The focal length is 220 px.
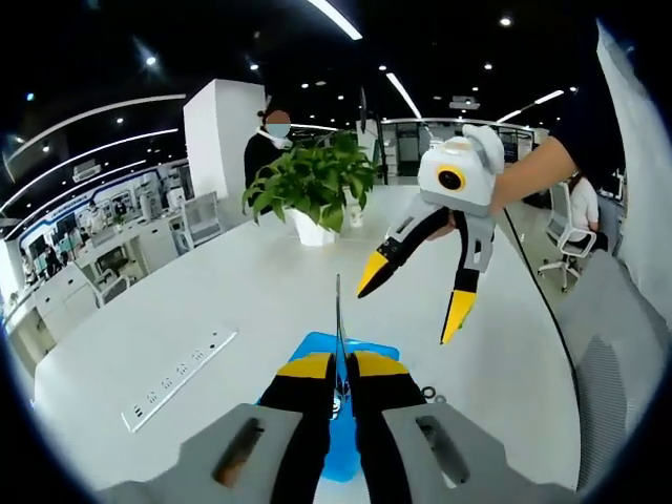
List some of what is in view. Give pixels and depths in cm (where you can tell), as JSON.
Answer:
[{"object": "container", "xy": [314, 344], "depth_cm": 27.7}, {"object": "tweezers", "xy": [338, 317]}]

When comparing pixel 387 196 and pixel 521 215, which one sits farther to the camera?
pixel 521 215

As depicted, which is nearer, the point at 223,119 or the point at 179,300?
the point at 179,300

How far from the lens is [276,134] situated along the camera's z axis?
4.180 feet

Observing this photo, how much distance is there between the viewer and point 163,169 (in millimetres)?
3881

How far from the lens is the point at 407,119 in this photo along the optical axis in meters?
4.916

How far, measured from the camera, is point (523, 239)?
217.7 cm

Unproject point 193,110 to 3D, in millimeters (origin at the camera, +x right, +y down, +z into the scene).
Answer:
(-2283, -2210, 2340)

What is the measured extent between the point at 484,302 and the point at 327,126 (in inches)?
239.77

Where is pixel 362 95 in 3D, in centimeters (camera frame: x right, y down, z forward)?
(18.0, -129.8, 148.2)

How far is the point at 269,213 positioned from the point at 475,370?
120.9 centimetres

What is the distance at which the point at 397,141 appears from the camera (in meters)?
5.246

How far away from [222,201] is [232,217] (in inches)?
11.13

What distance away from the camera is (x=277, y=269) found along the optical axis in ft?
1.880

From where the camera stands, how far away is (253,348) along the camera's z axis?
0.322 meters

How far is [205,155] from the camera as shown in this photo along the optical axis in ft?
8.466

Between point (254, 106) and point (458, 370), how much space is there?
3.834m

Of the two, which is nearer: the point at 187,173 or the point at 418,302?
the point at 418,302
